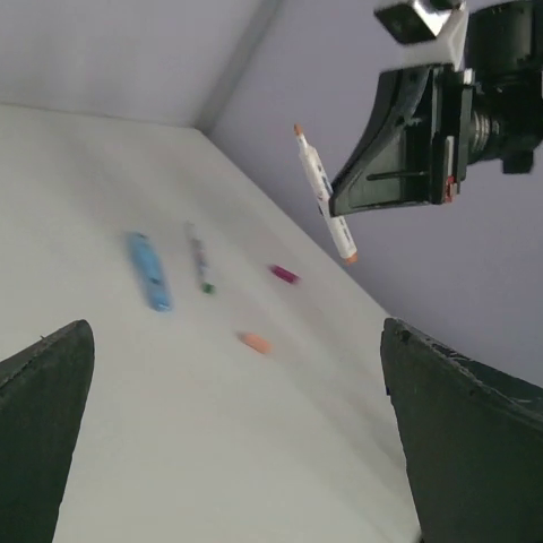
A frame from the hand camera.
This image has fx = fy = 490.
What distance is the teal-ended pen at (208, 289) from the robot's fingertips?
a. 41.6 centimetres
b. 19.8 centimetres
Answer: a.
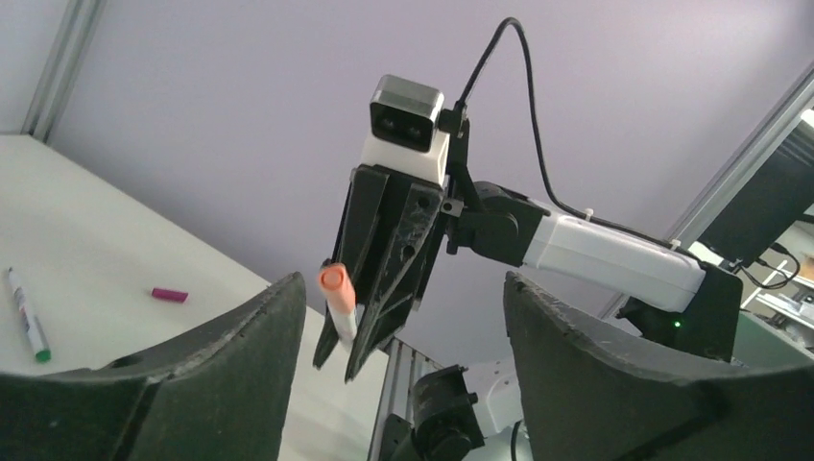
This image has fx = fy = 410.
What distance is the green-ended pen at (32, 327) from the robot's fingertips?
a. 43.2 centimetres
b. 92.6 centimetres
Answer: a.
